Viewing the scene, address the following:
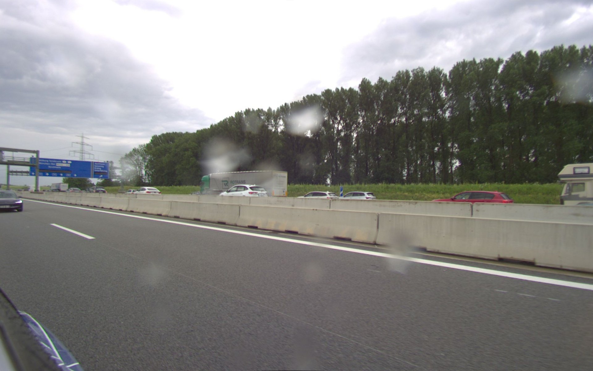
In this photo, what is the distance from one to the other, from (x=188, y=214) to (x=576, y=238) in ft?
45.1

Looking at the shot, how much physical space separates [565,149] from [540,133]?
702 centimetres

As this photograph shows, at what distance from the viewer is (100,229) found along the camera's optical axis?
10983 millimetres

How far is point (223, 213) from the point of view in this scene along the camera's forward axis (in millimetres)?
12956

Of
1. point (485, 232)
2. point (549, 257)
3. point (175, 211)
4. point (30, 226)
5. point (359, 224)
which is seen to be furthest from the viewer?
point (175, 211)

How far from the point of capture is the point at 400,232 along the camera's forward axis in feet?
25.2

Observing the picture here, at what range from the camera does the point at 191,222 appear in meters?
13.4

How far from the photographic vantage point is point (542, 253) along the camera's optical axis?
227 inches

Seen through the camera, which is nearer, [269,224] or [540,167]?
[269,224]

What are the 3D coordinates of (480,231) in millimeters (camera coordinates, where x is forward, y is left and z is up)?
(6536, -3999, -975)

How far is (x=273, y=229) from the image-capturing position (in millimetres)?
10583

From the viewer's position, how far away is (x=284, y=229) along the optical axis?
10223mm

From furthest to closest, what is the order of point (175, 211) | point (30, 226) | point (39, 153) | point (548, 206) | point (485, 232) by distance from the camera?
point (39, 153) → point (175, 211) → point (30, 226) → point (548, 206) → point (485, 232)

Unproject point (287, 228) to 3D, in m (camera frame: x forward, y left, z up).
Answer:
(10.21, 0.14, -1.40)

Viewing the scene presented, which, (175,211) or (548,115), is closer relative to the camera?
(175,211)

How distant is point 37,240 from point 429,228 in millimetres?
10826

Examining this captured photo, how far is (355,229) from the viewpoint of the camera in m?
8.55

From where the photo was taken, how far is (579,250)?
5432 mm

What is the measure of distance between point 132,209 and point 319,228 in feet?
49.7

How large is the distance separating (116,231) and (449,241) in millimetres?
10489

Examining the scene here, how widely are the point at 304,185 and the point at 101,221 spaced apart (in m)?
51.1

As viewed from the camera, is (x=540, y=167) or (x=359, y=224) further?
(x=540, y=167)

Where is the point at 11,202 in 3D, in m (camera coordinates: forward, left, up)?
(22.57, 20.55, -1.26)
